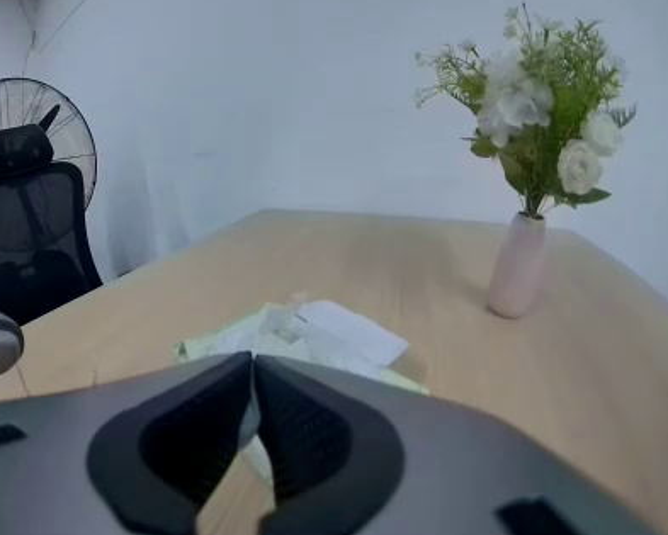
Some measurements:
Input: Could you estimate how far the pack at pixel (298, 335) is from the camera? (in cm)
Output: 18.3 cm
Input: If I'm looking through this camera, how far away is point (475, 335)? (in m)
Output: 0.294 m
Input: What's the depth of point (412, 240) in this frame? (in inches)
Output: 22.6 in
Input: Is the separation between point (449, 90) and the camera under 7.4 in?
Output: No
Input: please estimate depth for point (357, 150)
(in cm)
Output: 72.5 cm
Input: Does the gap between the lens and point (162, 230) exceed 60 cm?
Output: Yes
